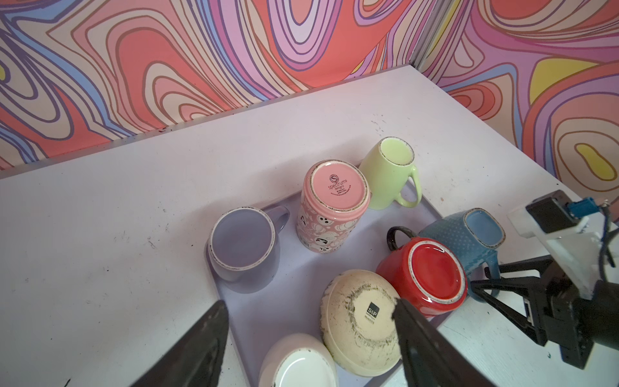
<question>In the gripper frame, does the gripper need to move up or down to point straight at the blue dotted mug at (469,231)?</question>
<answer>down</answer>
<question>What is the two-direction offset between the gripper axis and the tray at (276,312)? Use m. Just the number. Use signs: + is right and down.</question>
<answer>[-0.045, 0.179]</answer>
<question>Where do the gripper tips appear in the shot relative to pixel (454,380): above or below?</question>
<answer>above</answer>
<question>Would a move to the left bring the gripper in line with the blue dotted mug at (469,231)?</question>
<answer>no</answer>
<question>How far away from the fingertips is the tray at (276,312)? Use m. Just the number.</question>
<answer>0.226</answer>
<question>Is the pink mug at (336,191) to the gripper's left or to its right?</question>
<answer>right</answer>
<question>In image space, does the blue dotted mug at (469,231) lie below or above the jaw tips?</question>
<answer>above</answer>
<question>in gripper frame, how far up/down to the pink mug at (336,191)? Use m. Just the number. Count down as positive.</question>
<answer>0.034</answer>
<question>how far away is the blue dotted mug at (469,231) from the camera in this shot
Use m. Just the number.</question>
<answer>0.273</answer>
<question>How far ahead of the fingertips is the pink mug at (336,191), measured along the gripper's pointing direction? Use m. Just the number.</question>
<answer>0.178</answer>
